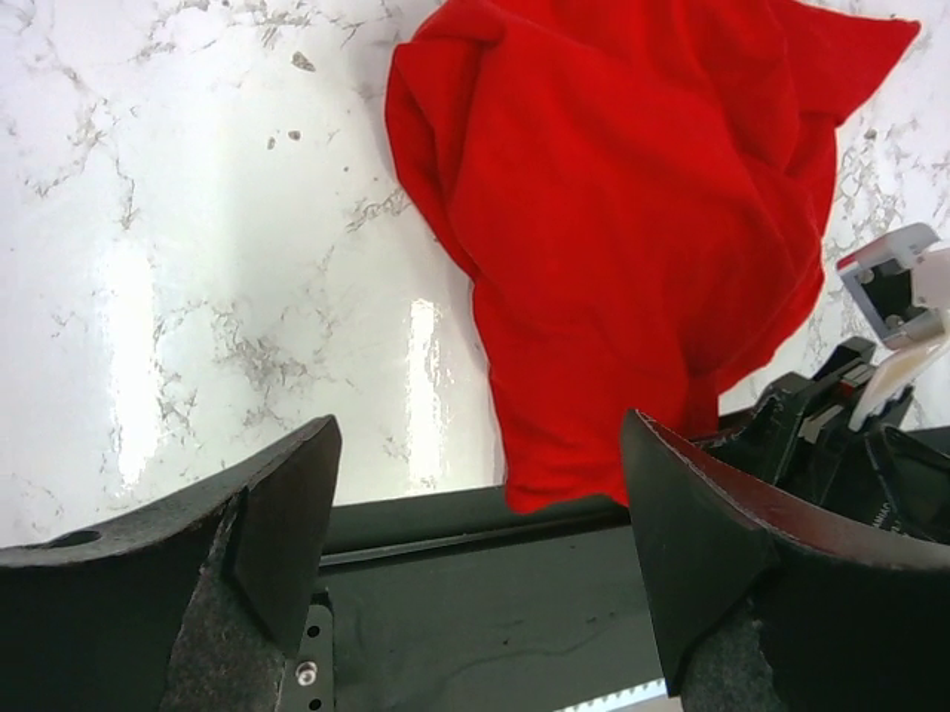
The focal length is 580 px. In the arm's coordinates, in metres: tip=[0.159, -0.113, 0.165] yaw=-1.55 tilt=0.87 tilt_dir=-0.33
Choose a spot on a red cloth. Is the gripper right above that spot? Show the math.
Red cloth: at (618, 162)
Going straight down, the gripper lands at: (360, 372)
Offset right in the image ≈ 0.111 m
Offset up in the image ≈ 0.101 m
Image right, in the arm's axes = (cos(yaw), sin(yaw)) = (cos(-1.55), sin(-1.55)) = (0.021, -1.000)
Image up, in the arm's axes = (-sin(yaw), cos(yaw)) = (1.000, 0.021)
Move = offset right × image right + offset up × image up = 0.111 × (0.021, -1.000) + 0.101 × (1.000, 0.021) = (0.103, -0.109) m
Target = tip + move = (0.159, -0.113) + (0.103, -0.109) = (0.262, -0.222) m
Distance to move = √(0.103² + (-0.109)²) = 0.150 m
Lined up (within 0.02 m)? 0.150 ≥ 0.02, so no
